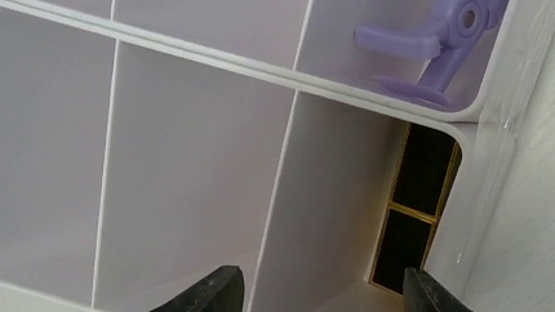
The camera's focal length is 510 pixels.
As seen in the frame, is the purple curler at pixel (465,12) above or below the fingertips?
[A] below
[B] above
[B]
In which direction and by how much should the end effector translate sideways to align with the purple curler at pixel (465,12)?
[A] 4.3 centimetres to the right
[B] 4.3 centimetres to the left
[A]
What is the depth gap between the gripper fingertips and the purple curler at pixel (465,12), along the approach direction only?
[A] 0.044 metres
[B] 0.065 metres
[B]
